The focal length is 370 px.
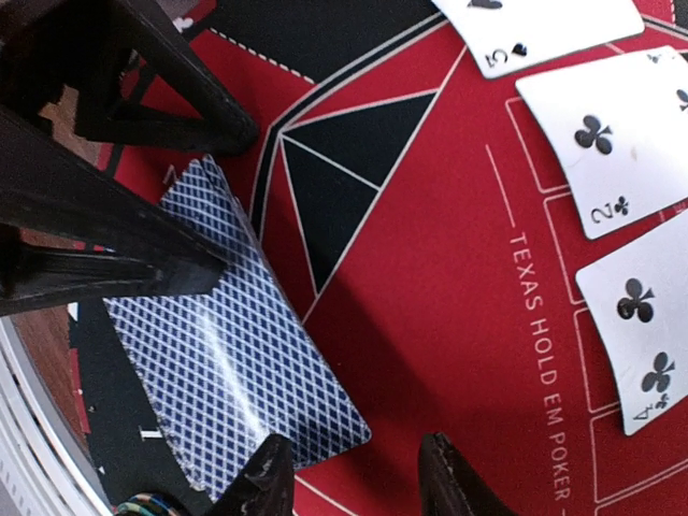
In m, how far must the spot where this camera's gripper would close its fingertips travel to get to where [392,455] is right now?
0.022

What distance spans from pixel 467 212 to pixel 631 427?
93mm

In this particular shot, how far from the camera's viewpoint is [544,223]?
104mm

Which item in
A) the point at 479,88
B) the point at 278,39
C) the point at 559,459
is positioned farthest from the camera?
the point at 278,39

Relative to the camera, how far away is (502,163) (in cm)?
10.9

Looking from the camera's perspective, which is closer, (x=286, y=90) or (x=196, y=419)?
(x=196, y=419)

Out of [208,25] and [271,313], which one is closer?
[271,313]

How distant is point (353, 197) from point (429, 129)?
3.5 cm

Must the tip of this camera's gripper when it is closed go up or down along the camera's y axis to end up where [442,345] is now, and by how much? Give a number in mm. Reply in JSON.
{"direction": "up", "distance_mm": 27}

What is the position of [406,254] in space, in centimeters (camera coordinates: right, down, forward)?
(1.8, 0.0, 11.3)

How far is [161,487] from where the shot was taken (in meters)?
0.124

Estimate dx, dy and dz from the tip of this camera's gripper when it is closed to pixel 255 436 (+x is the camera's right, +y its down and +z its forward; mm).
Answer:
(-29, -1, 4)

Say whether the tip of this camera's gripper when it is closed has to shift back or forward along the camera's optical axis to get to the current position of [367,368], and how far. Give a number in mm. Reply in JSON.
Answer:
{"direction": "forward", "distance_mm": 20}

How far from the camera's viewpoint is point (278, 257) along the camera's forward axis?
0.123 meters

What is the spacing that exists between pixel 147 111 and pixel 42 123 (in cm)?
4.3

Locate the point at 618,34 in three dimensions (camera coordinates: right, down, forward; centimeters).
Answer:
(10.9, -8.9, 10.1)

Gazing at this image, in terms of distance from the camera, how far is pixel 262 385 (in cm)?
9.7

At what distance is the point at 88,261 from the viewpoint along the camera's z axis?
81mm

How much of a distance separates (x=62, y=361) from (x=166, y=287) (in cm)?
13.3

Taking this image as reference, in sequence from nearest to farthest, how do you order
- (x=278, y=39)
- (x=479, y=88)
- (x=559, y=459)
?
(x=559, y=459)
(x=479, y=88)
(x=278, y=39)

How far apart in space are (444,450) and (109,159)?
18.5 centimetres

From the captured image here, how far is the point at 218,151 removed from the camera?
0.427 feet

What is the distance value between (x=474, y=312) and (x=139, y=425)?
144 millimetres

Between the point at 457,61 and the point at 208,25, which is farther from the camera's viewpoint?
the point at 208,25

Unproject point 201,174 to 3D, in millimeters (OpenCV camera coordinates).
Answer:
(-48, -26, 111)

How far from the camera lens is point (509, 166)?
4.28 inches

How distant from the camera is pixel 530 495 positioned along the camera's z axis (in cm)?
9.3
